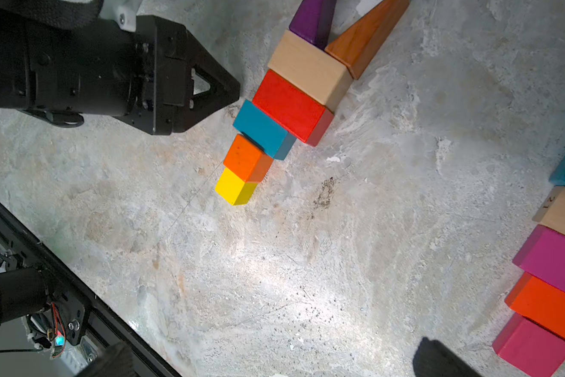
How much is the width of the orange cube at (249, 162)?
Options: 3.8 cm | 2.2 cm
3.8 cm

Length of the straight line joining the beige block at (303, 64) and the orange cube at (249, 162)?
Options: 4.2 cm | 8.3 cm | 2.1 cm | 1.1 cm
8.3 cm

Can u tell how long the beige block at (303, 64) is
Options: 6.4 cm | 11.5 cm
6.4 cm

